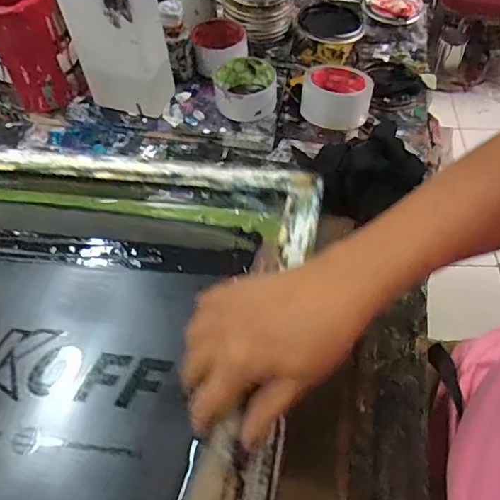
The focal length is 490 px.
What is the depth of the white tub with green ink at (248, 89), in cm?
66.9
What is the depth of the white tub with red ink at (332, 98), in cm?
66.5
